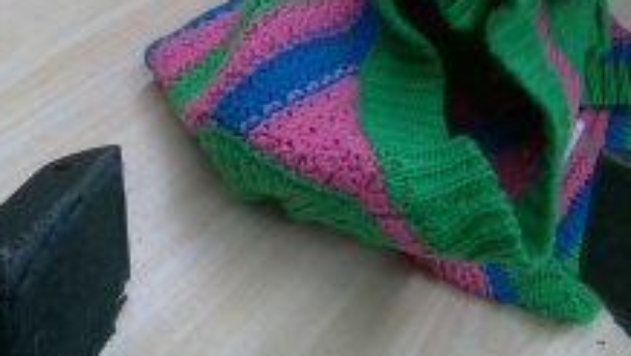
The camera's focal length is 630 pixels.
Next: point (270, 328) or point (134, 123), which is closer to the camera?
Going with point (270, 328).
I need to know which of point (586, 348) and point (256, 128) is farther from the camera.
I'd go with point (586, 348).
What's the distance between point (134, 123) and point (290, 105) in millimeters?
approx 61 mm
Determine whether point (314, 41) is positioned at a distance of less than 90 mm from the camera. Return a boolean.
False
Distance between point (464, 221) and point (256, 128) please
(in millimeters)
I get 52 mm.
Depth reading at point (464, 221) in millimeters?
About 143 mm.
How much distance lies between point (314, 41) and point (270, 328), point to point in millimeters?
roughly 73 mm
